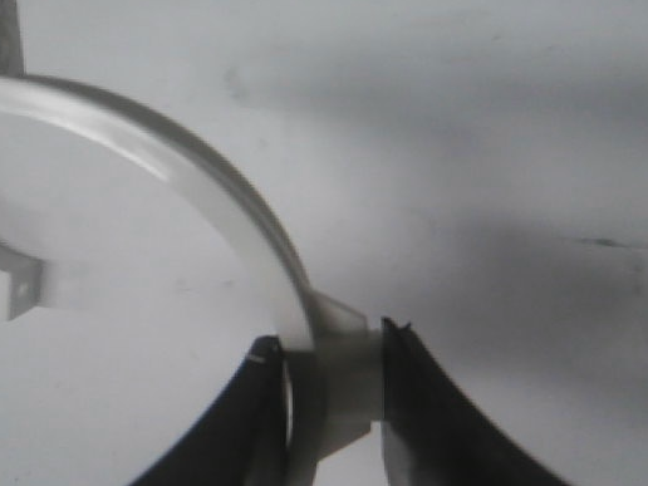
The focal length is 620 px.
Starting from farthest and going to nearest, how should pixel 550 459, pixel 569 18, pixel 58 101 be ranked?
pixel 550 459, pixel 569 18, pixel 58 101

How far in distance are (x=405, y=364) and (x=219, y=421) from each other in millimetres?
31

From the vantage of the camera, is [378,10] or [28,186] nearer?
[378,10]

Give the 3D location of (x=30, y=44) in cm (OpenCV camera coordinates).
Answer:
(-11.6, -7.9, 24.4)

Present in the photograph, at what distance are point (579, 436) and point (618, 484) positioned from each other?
0.025m

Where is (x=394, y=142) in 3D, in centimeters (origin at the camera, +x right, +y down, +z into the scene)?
(2.7, -3.8, 23.5)

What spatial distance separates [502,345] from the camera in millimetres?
245

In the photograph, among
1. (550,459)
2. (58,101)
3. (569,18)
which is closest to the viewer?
(58,101)

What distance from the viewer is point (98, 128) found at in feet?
0.337

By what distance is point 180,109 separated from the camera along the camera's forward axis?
0.242 m

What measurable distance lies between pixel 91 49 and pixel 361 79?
10.7 centimetres

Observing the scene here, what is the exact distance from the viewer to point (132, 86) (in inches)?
9.54

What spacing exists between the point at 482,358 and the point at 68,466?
0.608ft

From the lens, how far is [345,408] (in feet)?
0.363

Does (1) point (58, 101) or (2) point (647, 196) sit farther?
(2) point (647, 196)

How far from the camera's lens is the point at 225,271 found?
25.3 centimetres

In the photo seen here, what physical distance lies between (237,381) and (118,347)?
0.187 meters

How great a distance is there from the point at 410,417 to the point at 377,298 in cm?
15.8

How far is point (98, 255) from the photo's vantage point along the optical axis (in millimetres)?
258

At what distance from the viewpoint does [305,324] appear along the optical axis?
0.105 metres

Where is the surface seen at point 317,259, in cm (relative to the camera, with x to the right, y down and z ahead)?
(-0.3, 0.6, 24.8)

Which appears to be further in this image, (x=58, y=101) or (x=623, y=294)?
(x=623, y=294)

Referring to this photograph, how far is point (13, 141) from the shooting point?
0.827ft
